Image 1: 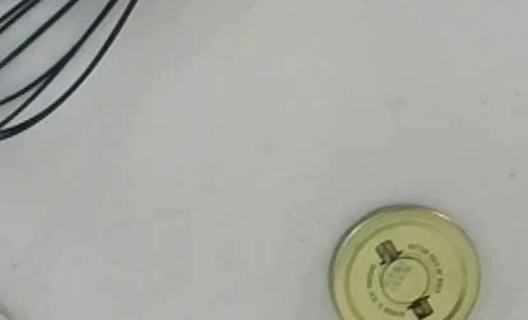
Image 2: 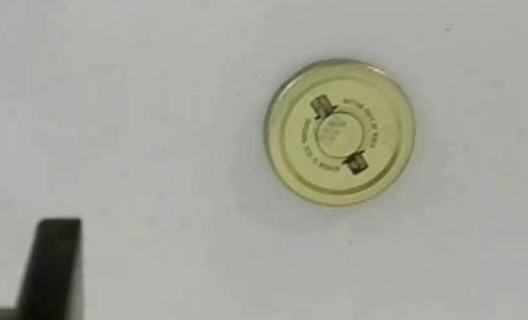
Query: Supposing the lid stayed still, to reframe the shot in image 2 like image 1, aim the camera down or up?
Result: Up.
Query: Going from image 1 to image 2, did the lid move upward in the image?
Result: Yes.
